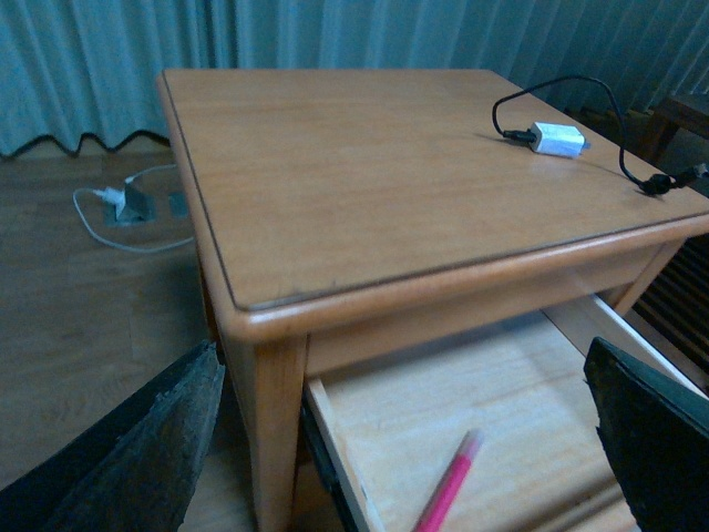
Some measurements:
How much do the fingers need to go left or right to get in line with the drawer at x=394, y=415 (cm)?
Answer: 3.3 cm to the right to line up with the drawer at x=394, y=415.
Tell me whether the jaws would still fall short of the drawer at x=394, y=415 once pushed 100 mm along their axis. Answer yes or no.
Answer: yes
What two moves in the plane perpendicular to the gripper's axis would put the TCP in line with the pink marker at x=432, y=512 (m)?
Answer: The sideways and vertical offset from the gripper's axis to the pink marker at x=432, y=512 is 0.057 m to the right and 0.289 m down.
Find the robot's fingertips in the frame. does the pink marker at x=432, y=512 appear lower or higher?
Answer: In the frame, the pink marker at x=432, y=512 appears lower than the robot's fingertips.
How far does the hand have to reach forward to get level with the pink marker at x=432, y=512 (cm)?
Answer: Approximately 14.1 cm.
